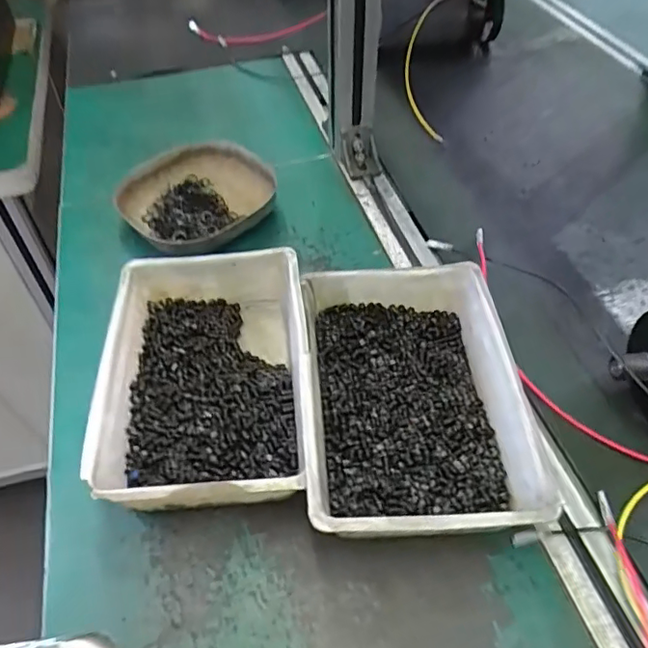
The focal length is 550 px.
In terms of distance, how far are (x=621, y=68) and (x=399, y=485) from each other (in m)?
0.662

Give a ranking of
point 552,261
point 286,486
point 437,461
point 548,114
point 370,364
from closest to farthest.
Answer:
point 286,486 < point 437,461 < point 370,364 < point 552,261 < point 548,114

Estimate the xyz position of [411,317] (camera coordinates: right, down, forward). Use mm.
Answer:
(70, -5, 443)

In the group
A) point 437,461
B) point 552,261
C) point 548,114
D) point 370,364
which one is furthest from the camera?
point 548,114

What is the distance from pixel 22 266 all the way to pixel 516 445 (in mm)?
635

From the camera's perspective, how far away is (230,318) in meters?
0.461

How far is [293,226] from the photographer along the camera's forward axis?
0.543 meters

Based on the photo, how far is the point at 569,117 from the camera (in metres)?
0.658

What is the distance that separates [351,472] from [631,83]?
2.121 feet

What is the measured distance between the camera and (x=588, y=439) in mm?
378

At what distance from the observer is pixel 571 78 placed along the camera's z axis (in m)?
0.716

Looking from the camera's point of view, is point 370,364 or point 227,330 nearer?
point 370,364

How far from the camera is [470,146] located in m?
0.616

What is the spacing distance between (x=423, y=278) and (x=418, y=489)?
161 mm

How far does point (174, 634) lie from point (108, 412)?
0.140 metres

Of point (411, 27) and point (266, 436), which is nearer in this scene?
point (266, 436)

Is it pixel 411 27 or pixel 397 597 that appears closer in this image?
pixel 397 597

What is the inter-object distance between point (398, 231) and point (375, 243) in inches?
1.16

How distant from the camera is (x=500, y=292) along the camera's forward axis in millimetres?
454

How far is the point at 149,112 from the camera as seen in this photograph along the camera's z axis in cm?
71.2

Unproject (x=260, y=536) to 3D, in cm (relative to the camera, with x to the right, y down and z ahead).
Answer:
(-4.0, 13.6, 35.5)

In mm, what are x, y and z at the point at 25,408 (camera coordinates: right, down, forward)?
(-435, 123, 809)

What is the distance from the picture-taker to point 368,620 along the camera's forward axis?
0.320 metres
